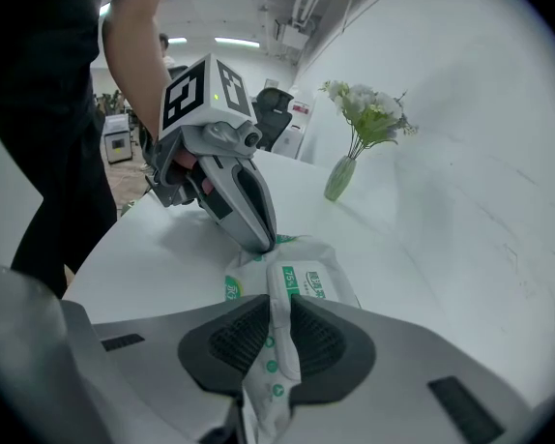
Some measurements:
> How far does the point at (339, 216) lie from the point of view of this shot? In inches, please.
It's 14.6 inches away.
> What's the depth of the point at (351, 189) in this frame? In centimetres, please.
Roughly 60.0 centimetres.
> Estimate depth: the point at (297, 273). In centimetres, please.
About 14.5 centimetres.
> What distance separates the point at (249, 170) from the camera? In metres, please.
The depth is 0.173 metres.
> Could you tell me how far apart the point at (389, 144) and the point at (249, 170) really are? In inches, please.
Somewhere around 23.5 inches.
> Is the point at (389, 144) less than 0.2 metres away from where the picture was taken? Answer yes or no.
No.
